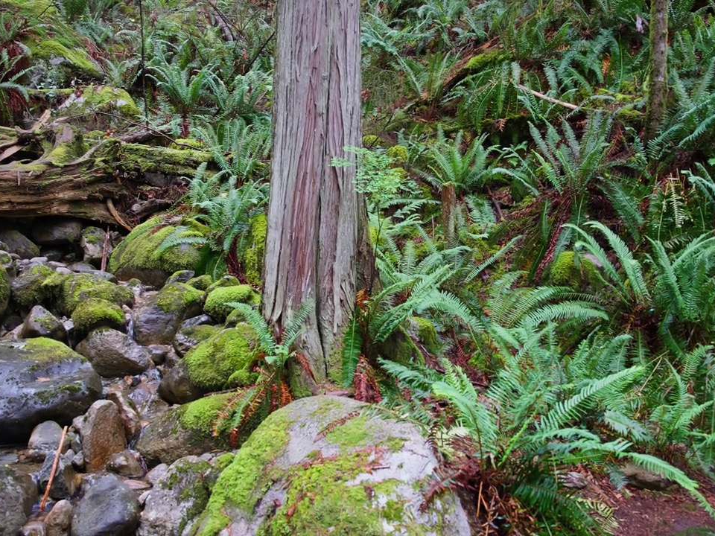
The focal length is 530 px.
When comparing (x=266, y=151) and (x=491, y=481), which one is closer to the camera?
(x=491, y=481)

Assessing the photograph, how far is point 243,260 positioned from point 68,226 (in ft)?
7.62

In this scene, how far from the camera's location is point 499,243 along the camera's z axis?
544cm

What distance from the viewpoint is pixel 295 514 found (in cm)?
201

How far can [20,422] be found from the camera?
133 inches

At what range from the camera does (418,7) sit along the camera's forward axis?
11268mm

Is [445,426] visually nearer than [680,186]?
Yes

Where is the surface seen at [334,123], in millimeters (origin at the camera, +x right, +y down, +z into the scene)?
(-148, -942, 3426)

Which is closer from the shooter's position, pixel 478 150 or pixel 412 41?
pixel 478 150

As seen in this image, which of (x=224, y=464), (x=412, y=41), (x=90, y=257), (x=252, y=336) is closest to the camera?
(x=224, y=464)

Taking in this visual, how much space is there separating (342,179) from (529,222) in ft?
8.58

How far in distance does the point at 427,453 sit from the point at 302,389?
1.36 meters

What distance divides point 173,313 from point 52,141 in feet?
11.9

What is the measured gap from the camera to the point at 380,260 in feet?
13.8

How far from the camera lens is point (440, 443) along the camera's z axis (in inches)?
83.1

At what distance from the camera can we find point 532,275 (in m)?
4.88

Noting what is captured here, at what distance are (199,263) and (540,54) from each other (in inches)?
211

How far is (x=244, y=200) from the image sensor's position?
5607 mm

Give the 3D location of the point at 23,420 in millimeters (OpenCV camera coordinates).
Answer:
(-2147, 979, 3396)

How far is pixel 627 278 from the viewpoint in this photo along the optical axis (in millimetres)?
4256

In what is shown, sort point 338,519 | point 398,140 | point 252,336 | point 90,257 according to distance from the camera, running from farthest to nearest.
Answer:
point 398,140 → point 90,257 → point 252,336 → point 338,519

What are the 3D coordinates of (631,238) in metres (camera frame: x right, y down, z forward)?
(2.48, -0.27, 4.76)

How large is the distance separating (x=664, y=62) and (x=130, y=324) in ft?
18.4
